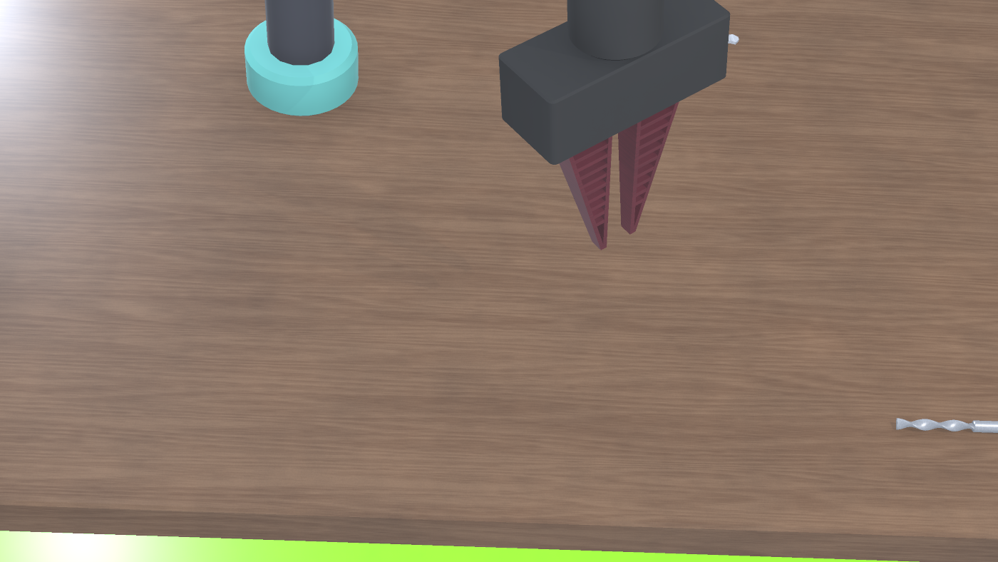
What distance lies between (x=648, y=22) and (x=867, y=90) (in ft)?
1.367

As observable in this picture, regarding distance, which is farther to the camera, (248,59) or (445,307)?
(248,59)

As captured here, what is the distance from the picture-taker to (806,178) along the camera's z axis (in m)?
1.201

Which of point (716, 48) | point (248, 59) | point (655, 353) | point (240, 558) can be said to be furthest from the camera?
point (240, 558)

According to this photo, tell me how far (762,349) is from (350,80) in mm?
340

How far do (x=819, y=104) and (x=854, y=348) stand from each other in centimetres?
22.3

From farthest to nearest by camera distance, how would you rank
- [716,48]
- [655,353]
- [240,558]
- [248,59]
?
[240,558]
[248,59]
[655,353]
[716,48]

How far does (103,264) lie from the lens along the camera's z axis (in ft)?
3.672

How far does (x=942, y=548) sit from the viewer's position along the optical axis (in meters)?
1.023

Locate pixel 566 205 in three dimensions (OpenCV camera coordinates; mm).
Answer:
(44, -50, 1173)

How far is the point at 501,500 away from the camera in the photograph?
1.014 m

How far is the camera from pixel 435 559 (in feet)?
5.620

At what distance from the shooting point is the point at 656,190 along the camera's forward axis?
1.186 metres

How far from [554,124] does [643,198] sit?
0.134m

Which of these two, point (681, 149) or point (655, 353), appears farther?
point (681, 149)

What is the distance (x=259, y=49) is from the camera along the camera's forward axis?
3.967 feet

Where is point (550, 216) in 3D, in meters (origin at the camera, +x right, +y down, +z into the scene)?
(0.034, -0.042, 1.166)

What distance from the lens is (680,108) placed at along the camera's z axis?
124.2cm

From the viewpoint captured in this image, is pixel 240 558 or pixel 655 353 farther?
pixel 240 558

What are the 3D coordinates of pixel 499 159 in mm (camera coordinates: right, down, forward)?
(0, -82, 1199)

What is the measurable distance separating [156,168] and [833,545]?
1.642 ft

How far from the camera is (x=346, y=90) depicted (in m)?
1.219

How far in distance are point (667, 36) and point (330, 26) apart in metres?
0.343
